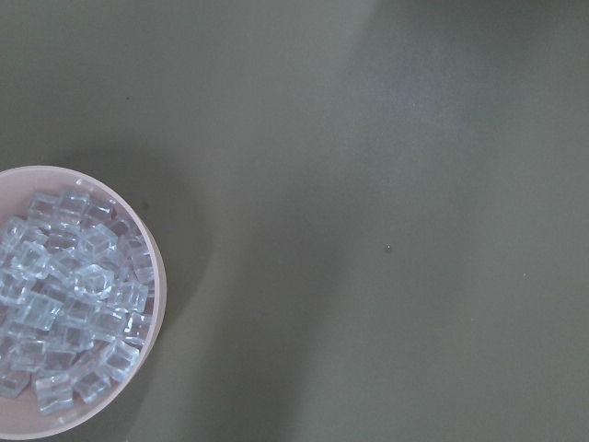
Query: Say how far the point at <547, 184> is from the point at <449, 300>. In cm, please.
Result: 14.4cm
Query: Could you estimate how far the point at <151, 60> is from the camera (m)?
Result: 0.439m
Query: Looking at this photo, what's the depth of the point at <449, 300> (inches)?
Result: 15.3in
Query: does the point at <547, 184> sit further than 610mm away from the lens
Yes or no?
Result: No
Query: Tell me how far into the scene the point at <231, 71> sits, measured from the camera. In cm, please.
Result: 43.2cm
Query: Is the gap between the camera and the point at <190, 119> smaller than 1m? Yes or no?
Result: Yes
